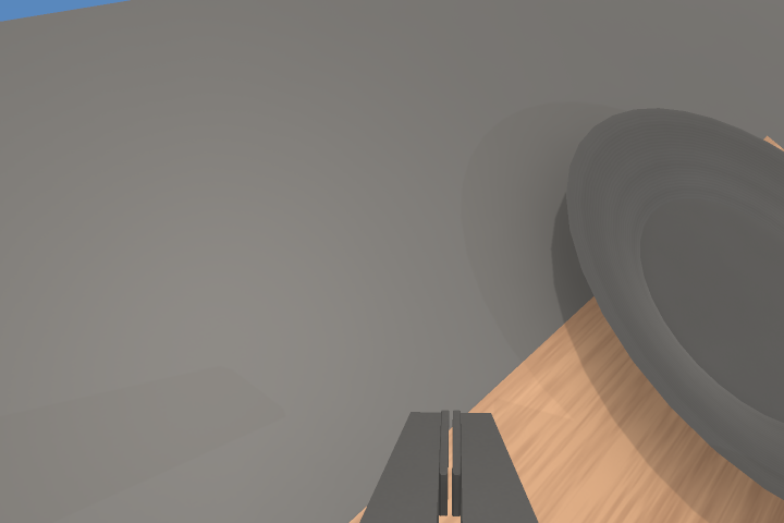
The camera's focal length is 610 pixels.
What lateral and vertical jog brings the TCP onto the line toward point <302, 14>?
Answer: left 2.5 inches; up 3.6 inches
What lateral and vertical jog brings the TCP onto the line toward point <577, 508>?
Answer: right 1.3 inches; down 1.5 inches
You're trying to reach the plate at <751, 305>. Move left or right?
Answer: right
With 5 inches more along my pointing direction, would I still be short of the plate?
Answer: no
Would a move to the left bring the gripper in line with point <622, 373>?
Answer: no
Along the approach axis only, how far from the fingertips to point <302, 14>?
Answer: ~6.1 inches
